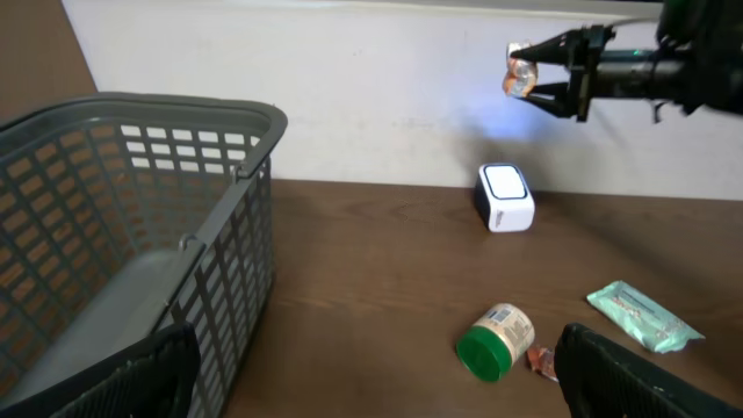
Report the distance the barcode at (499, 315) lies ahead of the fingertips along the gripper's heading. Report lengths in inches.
12.0
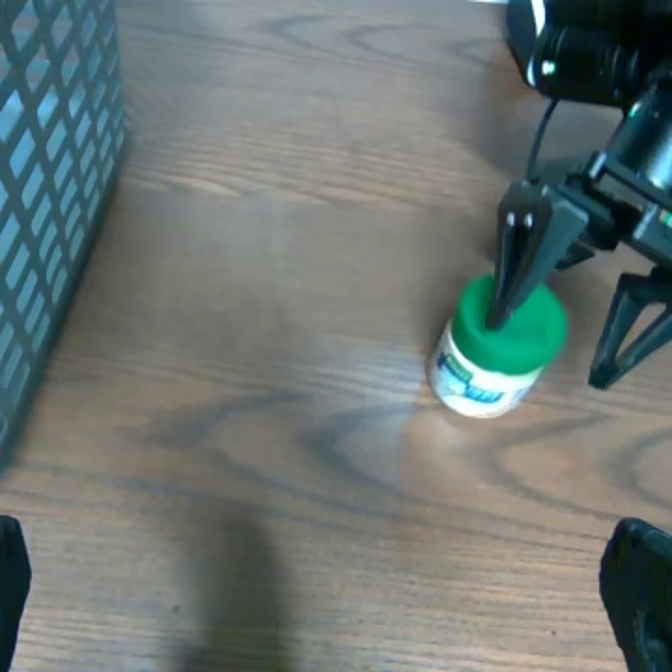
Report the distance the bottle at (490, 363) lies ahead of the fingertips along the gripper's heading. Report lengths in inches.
9.4
